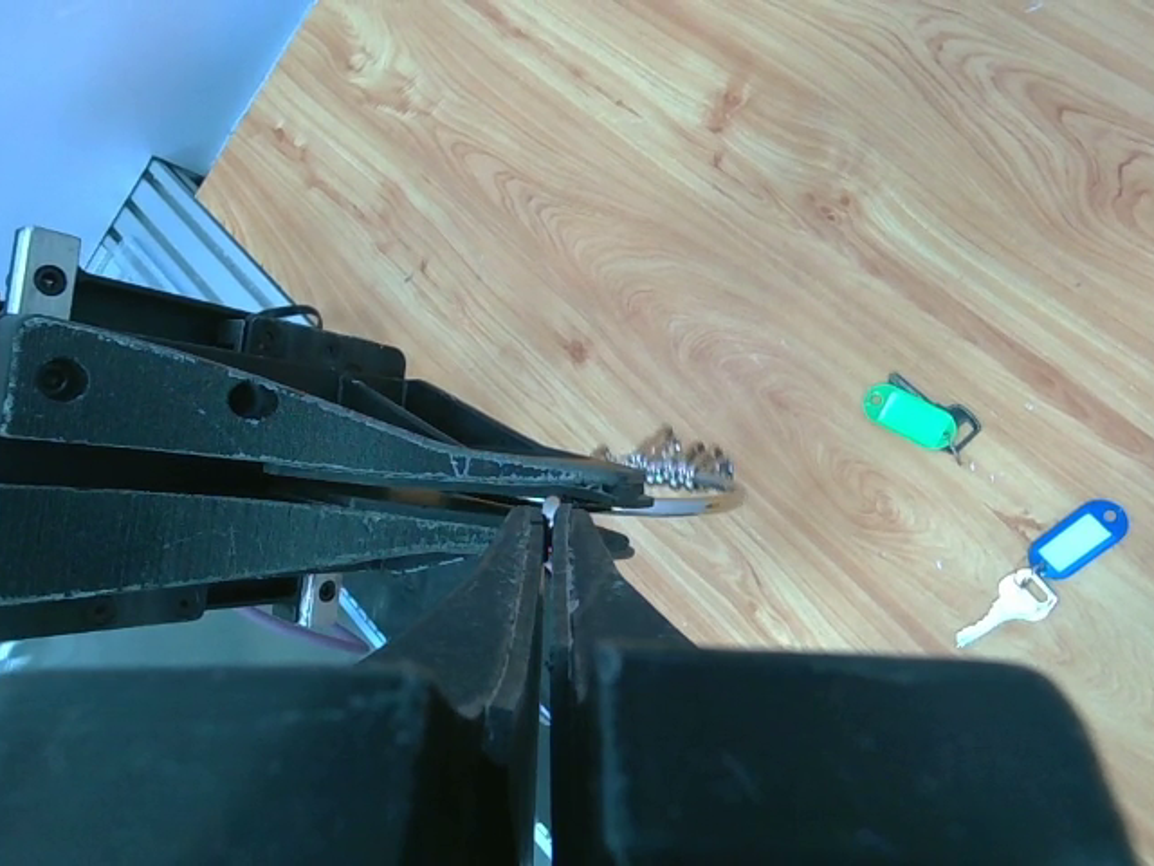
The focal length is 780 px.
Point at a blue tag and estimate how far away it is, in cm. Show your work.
Location: (1086, 533)
Opposite edges: (1036, 571), (1120, 509)
Apparent span = sqrt((1120 - 1036)^2 + (571 - 509)^2) = 104 px
Actual span ≈ 4.9 cm
Depth = focal length * actual span / apparent span = 780 * 4.9 / 104 = 36.8 cm
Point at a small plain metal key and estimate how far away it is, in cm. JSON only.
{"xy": [1017, 605], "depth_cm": 39.1}
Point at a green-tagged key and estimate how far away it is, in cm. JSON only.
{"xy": [927, 423], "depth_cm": 40.5}
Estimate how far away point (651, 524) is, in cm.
46.9
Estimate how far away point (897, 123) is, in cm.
42.2
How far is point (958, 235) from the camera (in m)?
0.408
